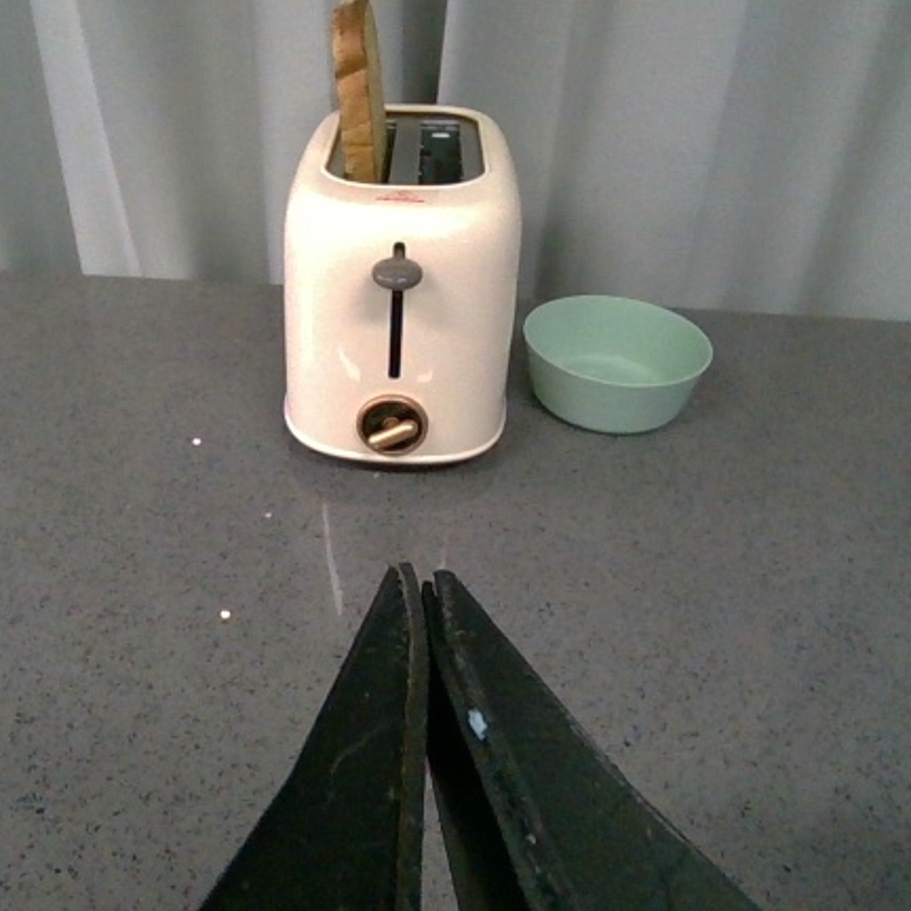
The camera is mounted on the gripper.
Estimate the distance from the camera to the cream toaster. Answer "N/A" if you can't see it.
420 mm
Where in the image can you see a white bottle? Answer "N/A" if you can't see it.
N/A
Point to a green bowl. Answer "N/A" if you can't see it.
(x=614, y=359)
